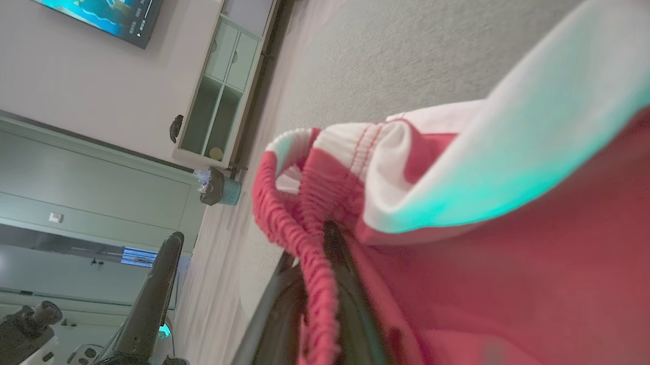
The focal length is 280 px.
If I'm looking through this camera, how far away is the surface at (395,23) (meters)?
0.231 meters
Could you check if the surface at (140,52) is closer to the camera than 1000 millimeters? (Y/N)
N
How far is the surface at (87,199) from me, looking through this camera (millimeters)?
2184 millimeters
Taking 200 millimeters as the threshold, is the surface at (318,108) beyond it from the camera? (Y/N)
Y
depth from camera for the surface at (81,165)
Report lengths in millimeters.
2153 millimeters
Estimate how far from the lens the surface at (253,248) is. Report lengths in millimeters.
405 millimeters
